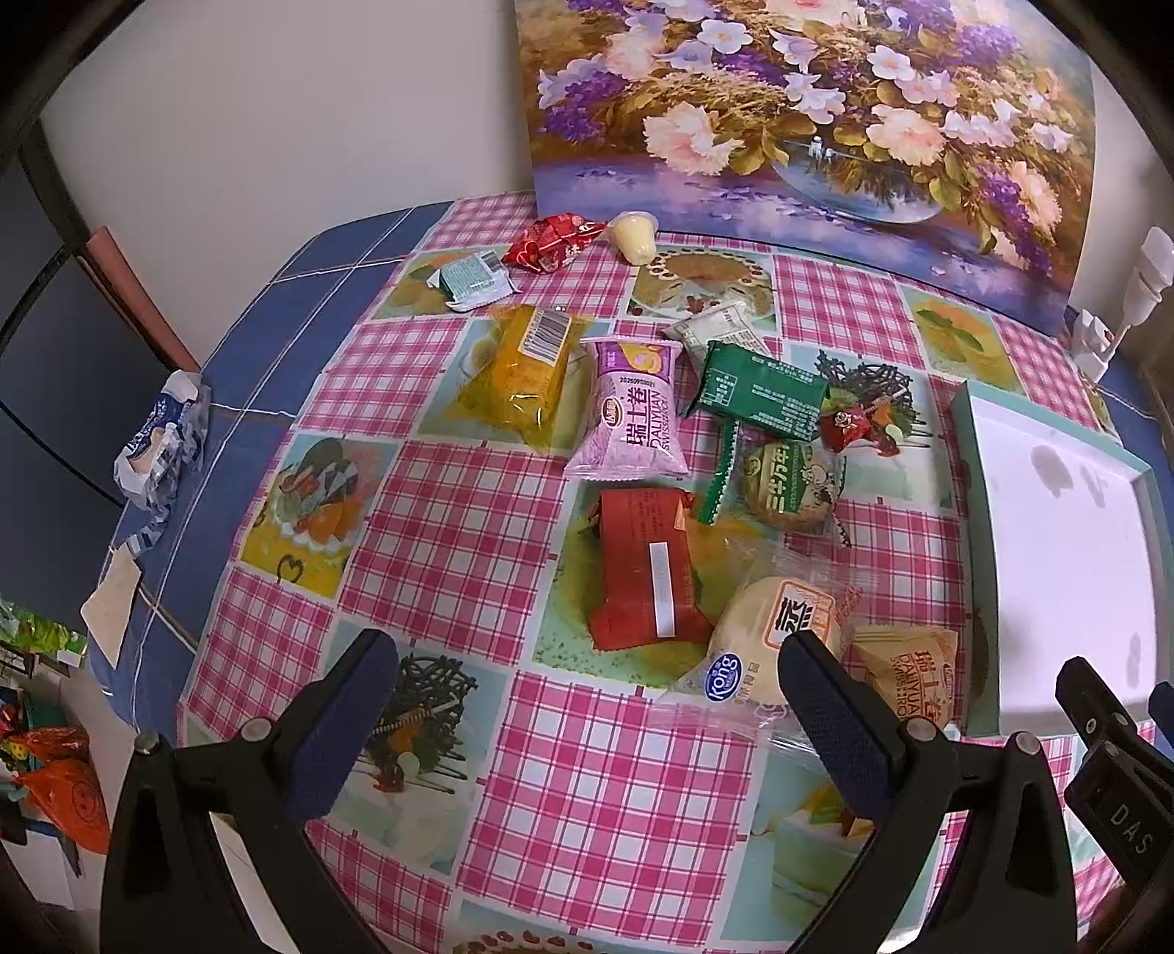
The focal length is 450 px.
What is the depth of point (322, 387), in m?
0.34
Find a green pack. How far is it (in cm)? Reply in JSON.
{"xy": [743, 385], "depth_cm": 23.5}
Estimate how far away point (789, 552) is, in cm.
21.9
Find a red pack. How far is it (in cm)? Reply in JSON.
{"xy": [650, 594], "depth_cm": 19.5}
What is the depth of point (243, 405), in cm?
35.7
